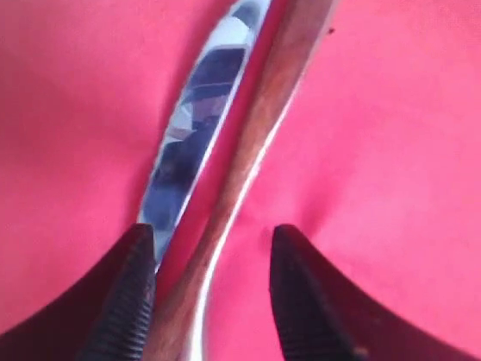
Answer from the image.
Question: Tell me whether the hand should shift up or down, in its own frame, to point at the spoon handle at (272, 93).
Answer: up

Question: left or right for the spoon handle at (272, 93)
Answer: right

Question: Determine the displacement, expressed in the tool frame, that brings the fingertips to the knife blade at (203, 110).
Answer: 0.3 cm to the left; 3.2 cm up; 3.4 cm forward

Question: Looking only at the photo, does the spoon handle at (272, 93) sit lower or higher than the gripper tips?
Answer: higher

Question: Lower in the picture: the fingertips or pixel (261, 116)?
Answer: the fingertips

